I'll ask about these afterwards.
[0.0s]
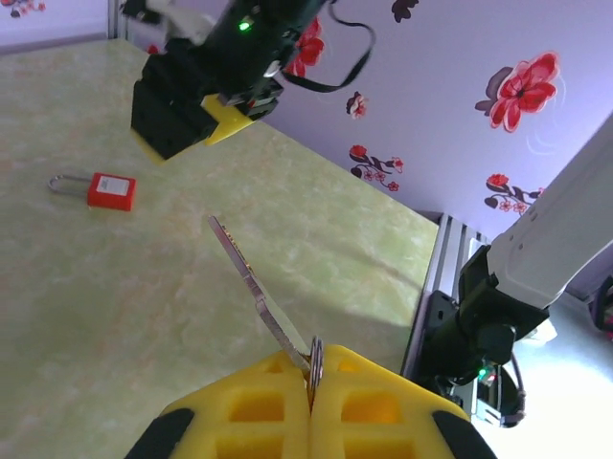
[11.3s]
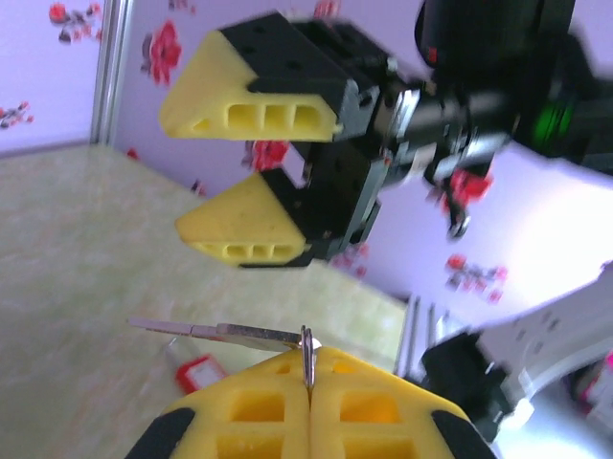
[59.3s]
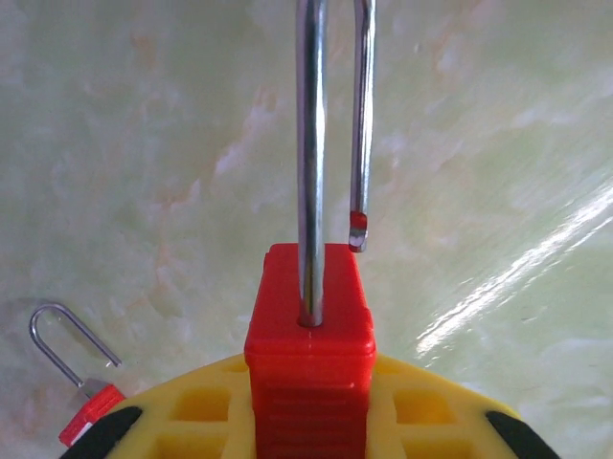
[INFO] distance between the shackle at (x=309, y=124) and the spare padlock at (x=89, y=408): 22.4 centimetres
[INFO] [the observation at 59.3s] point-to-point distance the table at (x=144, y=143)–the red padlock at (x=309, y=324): 14.0 centimetres
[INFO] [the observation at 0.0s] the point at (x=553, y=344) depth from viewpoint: 54.9 centimetres
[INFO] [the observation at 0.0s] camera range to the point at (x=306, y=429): 5.9 centimetres
